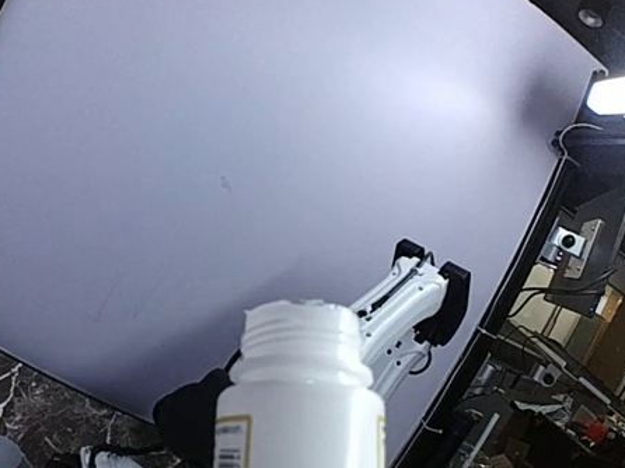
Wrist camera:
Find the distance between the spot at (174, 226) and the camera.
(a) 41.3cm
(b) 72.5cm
(b) 72.5cm
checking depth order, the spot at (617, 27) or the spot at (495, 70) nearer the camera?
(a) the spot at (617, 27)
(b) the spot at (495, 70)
(b) the spot at (495, 70)
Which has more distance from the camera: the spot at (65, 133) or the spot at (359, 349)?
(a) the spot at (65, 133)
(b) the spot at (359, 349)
(a) the spot at (65, 133)
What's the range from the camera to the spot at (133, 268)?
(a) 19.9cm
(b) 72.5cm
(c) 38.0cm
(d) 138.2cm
(b) 72.5cm
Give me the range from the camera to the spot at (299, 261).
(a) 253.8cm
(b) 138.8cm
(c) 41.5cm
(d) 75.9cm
(d) 75.9cm
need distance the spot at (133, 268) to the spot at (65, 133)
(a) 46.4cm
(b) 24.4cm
(b) 24.4cm
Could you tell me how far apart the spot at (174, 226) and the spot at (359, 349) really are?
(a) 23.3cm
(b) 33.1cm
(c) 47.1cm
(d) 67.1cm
(d) 67.1cm
